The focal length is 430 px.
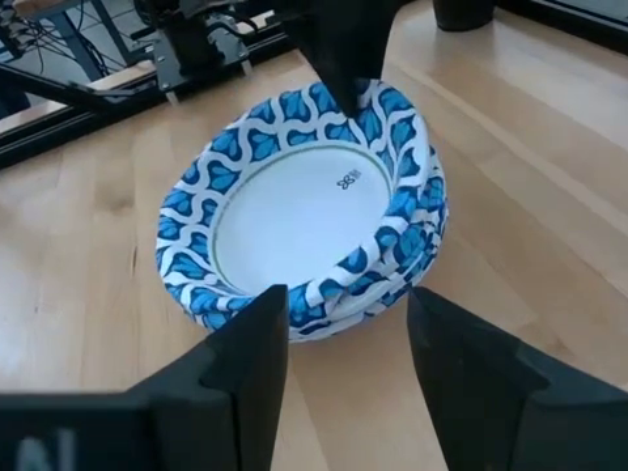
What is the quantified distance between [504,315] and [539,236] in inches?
2.66

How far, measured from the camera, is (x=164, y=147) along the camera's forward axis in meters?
0.495

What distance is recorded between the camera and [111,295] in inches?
13.49

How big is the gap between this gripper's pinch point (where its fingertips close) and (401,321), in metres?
0.161

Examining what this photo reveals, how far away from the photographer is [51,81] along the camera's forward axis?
0.539 meters

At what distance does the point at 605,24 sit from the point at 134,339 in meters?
0.510

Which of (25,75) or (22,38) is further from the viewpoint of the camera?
(22,38)

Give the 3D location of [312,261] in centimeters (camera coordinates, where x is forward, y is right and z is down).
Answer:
(26.9, -0.1, 1.6)

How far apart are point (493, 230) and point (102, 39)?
100.57 inches

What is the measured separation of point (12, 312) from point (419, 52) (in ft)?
1.622

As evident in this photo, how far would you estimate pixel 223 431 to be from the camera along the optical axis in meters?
0.054

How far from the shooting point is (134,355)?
0.964ft

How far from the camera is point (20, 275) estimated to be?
395 mm

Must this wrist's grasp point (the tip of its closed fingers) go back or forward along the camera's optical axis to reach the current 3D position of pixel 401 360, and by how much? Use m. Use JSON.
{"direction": "forward", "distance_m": 0.133}

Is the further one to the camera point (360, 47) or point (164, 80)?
point (164, 80)

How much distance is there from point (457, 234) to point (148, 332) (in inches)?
9.14

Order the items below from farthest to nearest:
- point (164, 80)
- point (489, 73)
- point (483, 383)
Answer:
point (164, 80) > point (489, 73) > point (483, 383)

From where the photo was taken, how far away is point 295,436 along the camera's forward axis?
0.747ft

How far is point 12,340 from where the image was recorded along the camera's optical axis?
336 millimetres

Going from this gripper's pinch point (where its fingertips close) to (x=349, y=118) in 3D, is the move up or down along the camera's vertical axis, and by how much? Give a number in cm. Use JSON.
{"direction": "up", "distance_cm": 10.2}

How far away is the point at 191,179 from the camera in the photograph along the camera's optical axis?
31.0 centimetres

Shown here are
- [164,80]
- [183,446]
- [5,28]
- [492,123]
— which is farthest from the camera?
[5,28]

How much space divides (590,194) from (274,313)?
11.43 inches

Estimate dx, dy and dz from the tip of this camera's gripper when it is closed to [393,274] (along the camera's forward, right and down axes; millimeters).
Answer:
(98, 29, 0)

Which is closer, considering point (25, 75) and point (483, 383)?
point (483, 383)

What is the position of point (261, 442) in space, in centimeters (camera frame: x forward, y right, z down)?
(7.7, -1.0, 3.8)

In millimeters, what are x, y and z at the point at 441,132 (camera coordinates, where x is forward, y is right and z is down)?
(379, 115, -93)
